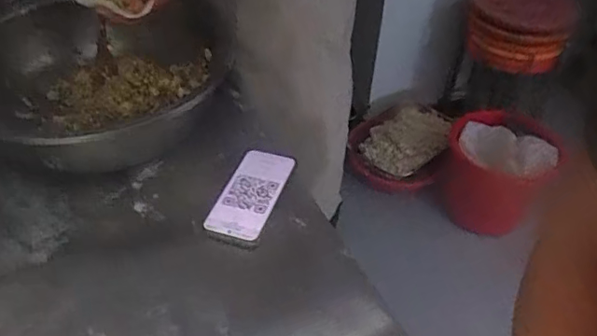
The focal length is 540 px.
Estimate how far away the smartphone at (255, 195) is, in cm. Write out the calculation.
Edge pixels: (270, 153), (227, 236)
True size across the line of sight ≈ 12.1 cm
Size in pixels = √((270 − 227)² + (236 − 153)²) = 93 px
Distance from the camera = focal length × true size ÷ size in pixels = 540 × 12.1 ÷ 93 = 70.3 cm
